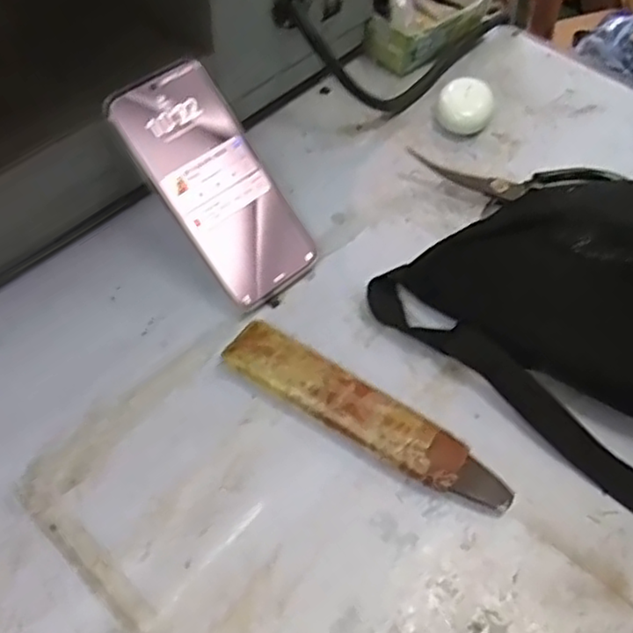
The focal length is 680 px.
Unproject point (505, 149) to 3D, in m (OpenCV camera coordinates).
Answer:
(0.158, -0.139, 0.571)

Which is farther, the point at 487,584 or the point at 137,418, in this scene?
the point at 137,418

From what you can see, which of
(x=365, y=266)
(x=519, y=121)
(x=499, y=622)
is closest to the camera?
(x=499, y=622)

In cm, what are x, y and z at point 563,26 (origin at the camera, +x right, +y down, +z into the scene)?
(69.5, -81.4, 192.4)

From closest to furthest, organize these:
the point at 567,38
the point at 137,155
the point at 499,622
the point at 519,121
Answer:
the point at 499,622, the point at 137,155, the point at 519,121, the point at 567,38

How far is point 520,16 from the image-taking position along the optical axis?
5.904ft

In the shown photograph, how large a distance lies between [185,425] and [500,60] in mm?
456

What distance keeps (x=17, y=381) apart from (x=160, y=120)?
194 millimetres

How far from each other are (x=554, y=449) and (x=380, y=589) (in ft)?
0.440

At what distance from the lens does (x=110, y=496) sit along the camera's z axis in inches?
15.24

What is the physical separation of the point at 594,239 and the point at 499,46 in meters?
0.312

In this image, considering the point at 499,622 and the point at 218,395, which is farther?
the point at 218,395

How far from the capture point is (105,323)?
460mm

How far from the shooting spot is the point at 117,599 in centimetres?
35.7

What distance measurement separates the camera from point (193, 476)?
0.398 metres

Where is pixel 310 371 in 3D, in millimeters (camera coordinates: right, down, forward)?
(-4, 34, 421)

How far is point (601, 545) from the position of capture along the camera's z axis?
14.98 inches

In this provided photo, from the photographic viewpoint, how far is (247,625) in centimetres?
35.2

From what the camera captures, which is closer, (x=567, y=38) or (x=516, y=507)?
(x=516, y=507)

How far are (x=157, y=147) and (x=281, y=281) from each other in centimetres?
12.0

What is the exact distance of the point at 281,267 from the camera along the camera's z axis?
470 millimetres

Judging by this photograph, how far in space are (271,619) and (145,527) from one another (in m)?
0.086

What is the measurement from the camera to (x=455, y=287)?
0.461 meters
